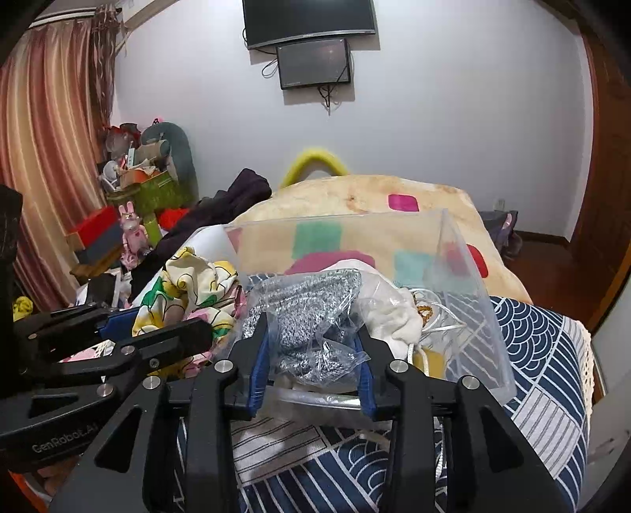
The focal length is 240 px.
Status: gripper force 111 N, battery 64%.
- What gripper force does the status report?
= The reported gripper force is 111 N.
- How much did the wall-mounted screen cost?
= The photo doesn't show what the screen cost.
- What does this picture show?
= Black robotic gripper jaws reach toward a clear plastic bin holding a bagged silvery item and other things, on a surface covered with a blue and white patterned cloth.
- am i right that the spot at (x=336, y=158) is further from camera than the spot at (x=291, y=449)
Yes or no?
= yes
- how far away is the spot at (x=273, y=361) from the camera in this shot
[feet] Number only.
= 0.3
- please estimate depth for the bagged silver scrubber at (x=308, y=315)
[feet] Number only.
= 0.4
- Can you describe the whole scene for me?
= This is an indoor room with pale walls, a striped curtain on the left and a dark screen mounted high on the wall. In front, black grippers hover by a clear bin of assorted items on a blue and white patterned cloth. Behind it are a cream cover with colored patches and a pile of things that includes a pink rabbit-like toy.
